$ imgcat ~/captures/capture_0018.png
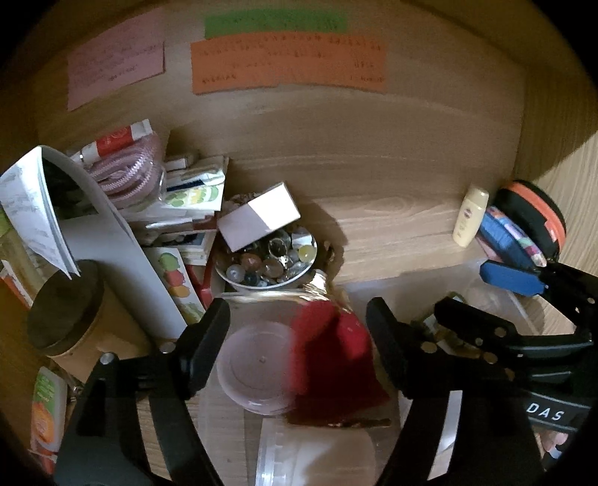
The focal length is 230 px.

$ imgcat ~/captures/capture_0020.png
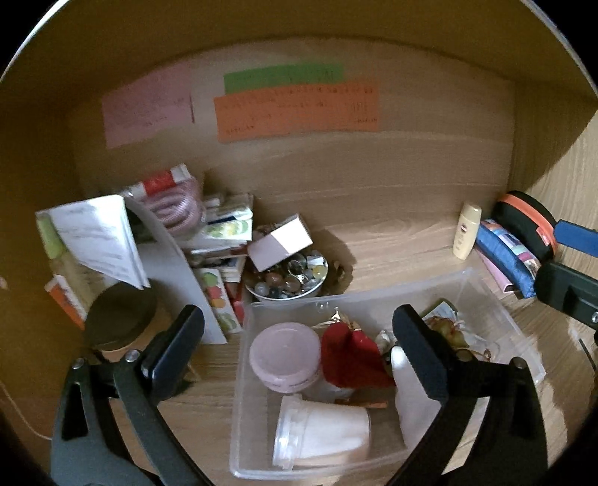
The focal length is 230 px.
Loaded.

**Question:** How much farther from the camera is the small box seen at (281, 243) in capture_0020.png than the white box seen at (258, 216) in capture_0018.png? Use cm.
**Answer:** 5.8 cm.

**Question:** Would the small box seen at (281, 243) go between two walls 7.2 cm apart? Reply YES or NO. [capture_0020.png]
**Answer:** YES.

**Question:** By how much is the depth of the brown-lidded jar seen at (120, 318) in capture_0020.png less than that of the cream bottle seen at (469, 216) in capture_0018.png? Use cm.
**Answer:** 13.4 cm.

